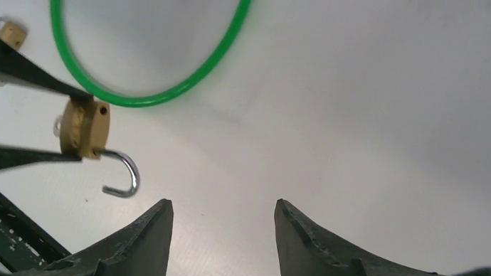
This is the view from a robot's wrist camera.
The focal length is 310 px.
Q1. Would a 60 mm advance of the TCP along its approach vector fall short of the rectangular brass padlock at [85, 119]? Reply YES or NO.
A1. YES

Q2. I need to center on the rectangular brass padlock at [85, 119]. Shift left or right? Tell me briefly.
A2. It's left for the rectangular brass padlock at [85, 119].

